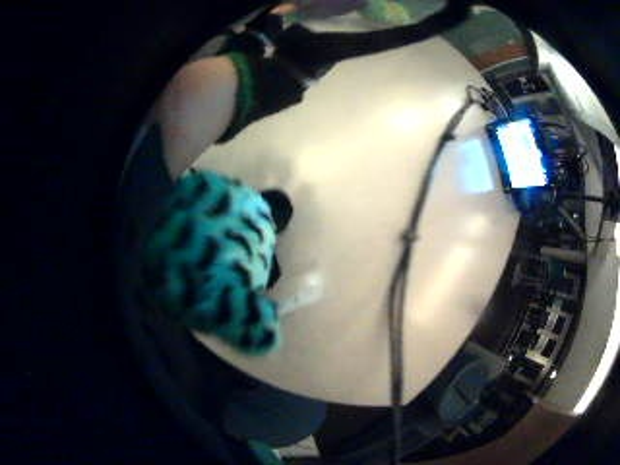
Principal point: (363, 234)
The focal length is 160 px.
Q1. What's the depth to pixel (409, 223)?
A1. 14.3 centimetres

